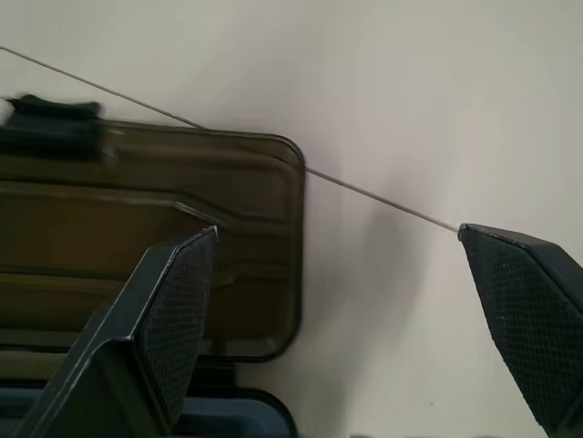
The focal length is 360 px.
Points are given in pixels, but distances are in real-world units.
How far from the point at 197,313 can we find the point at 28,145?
4.42 inches

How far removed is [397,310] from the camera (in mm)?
131

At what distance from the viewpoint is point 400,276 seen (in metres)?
0.14

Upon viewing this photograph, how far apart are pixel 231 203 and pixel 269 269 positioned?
3.0cm

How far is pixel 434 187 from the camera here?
0.507ft

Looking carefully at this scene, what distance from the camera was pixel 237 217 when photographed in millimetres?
139

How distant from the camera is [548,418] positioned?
65 millimetres

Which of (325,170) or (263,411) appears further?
(325,170)

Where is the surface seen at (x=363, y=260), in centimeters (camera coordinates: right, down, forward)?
(2.9, 1.6, 13.8)

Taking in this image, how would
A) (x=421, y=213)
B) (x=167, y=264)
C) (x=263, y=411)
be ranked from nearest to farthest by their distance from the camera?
(x=167, y=264)
(x=263, y=411)
(x=421, y=213)

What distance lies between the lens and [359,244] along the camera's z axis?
0.14m

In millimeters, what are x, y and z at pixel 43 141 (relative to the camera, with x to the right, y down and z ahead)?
(-97, -31, 141)

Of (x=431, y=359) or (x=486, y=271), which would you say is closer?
(x=486, y=271)

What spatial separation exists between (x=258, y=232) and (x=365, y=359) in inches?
2.34

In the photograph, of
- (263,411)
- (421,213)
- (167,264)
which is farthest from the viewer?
(421,213)

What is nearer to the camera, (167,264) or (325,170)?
(167,264)

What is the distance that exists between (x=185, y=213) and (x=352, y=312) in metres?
0.07

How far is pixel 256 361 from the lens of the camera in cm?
11.9

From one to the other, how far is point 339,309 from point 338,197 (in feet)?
0.15

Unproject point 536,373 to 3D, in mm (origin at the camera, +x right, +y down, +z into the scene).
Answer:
(48, 30, 68)

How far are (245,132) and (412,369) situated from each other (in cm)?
11.0

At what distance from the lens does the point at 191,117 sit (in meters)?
0.15

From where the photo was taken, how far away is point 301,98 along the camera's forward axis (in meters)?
0.16
